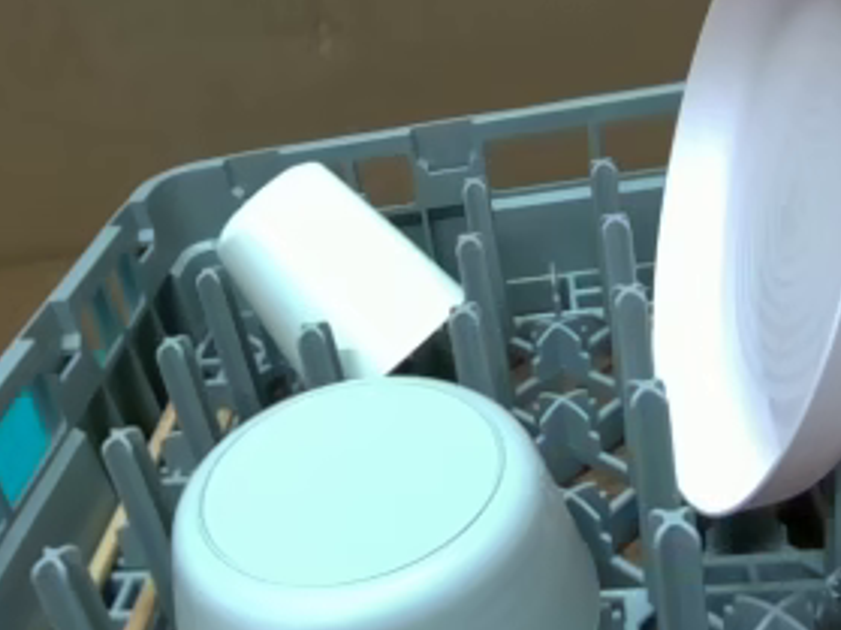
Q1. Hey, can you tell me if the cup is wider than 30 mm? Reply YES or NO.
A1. YES

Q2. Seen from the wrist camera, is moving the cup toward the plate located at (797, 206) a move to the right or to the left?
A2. right

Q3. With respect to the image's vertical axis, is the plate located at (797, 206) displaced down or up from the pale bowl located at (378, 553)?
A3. up

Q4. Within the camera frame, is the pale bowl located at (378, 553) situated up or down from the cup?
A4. down

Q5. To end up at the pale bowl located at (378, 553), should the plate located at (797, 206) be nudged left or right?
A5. left

